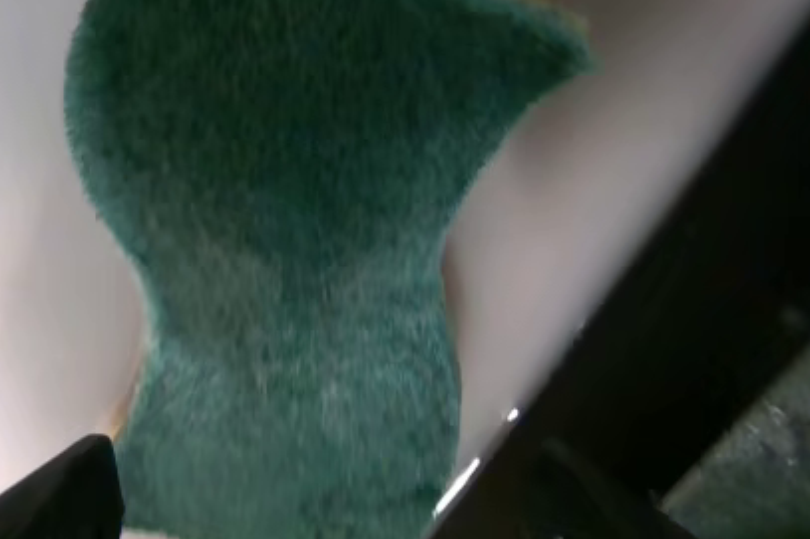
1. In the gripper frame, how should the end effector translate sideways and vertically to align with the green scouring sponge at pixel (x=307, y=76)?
Left: 0.1 cm / up: 5.4 cm.
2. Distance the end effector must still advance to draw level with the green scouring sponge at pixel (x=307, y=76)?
Around 1.7 cm.
